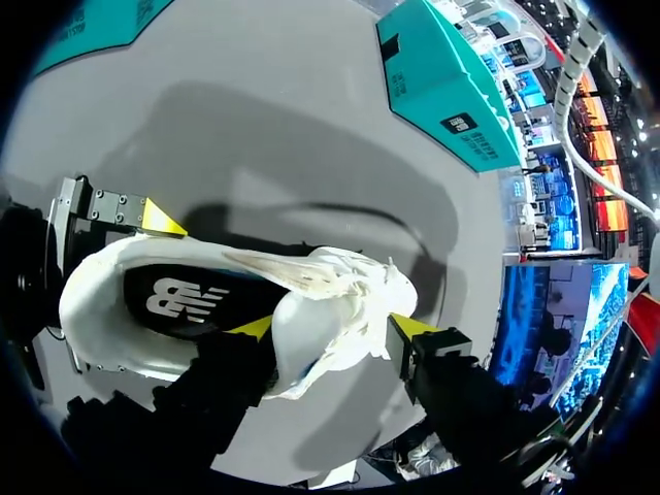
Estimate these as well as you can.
depth at pixel column 175, row 164 ... 146mm
further back: pixel column 455, row 233 or pixel column 369, row 384 ... pixel column 455, row 233
distance from camera to pixel column 341, row 169 ... 240mm
camera distance difference pixel column 425, row 211 vs pixel column 451, row 81 ... 121mm
est. distance pixel column 369, row 384 to pixel column 451, row 81 ... 425mm
pixel column 331, row 231 distance from lens ... 229mm
